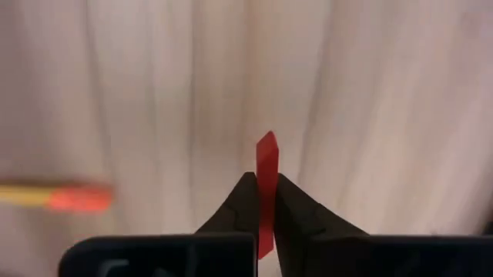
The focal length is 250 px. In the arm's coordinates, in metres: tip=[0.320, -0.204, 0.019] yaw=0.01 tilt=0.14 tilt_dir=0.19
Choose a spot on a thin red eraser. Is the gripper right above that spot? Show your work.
Thin red eraser: pixel (265, 191)
Spot straight below the gripper: (260, 162)
Gap right in the image ≈ -0.006 m, after correcting for the viewing angle (in raw pixels, the point is right of the landing spot)
Gap up in the image ≈ 0.006 m, after correcting for the viewing angle (in raw pixels, the point is below the landing spot)
Image right, in the arm's axes = (cos(yaw), sin(yaw)) = (cos(0.01), sin(0.01)) = (1.000, 0.010)
Image up, in the arm's axes = (-sin(yaw), cos(yaw)) = (-0.010, 1.000)
Move = gap right × image right + gap up × image up = -0.006 × (1.000, 0.010) + 0.006 × (-0.010, 1.000) = (-0.006, 0.006) m
New position = tip + move = (0.320, -0.204) + (-0.006, 0.006) = (0.314, -0.198) m
Length of the move = √((-0.006)² + 0.006²) = 0.008 m
Lined up (within 0.02 m)? 0.008 < 0.02, so yes
